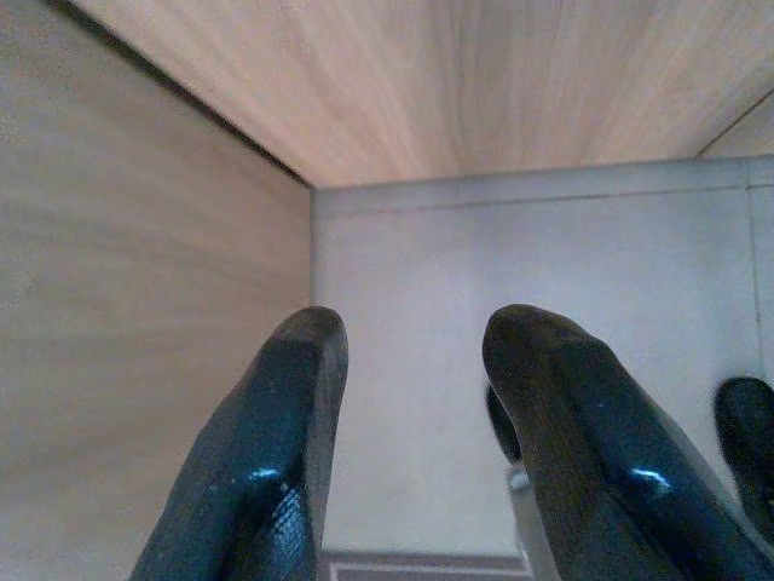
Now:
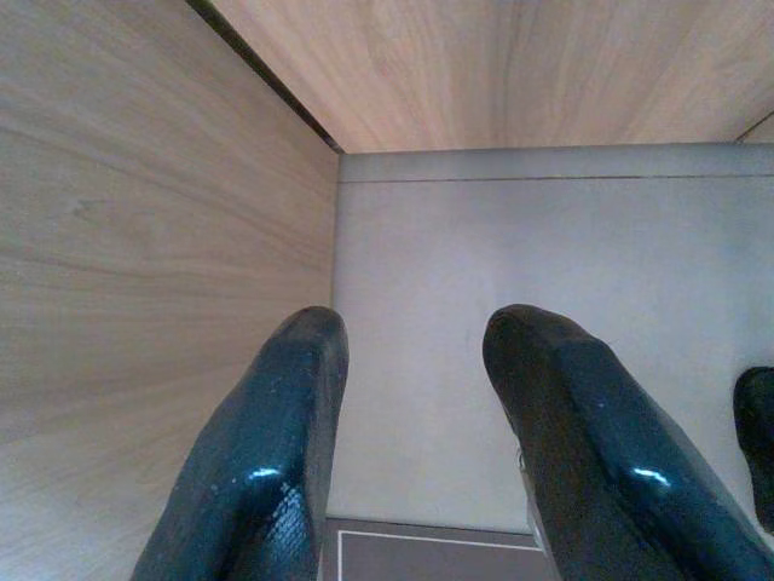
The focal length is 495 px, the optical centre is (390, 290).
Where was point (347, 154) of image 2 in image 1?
[319, 189]
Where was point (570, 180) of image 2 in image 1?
[539, 203]
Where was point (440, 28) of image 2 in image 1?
[387, 76]
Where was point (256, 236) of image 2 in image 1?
[225, 284]
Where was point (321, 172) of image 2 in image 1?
[292, 210]
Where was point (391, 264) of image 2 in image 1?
[368, 295]
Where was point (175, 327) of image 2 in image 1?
[141, 387]
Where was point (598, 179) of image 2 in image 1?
[566, 200]
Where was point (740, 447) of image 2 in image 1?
[725, 458]
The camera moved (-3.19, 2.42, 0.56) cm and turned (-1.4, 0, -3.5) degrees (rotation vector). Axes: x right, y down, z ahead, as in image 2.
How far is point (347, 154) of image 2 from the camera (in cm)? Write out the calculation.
In image 1: (319, 189)
Lens distortion: small
Without the rotation = (319, 189) rotated by (1.4, 0, 3.5) degrees = (325, 172)
Parallax in x = 325 − 347 = -22 px
Pixels from centre = 325 − 390 = -65 px
Depth = (focal length × move right − pixels from centre × move ahead) ÷ parallax = (495 × (-3.19) − (-65) × 0.56) ÷ (-22) = (-1579.05 − (-36.4)) ÷ (-22) = -1542.65 ÷ (-22) = 70.1 cm
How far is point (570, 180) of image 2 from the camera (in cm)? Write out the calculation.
In image 1: (539, 203)
Lens distortion: small
Without the rotation = (539, 203) rotated by (1.4, 0, 3.5) degrees = (545, 200)
Parallax in x = 545 − 570 = -25 px
Pixels from centre = 545 − 390 = 155 px
Depth = (focal length × move right − pixels from centre × move ahead) ÷ parallax = (495 × (-3.19) − 155 × 0.56) ÷ (-25) = (-1579.05 − 86.8) ÷ (-25) = -1665.85 ÷ (-25) = 66.6 cm
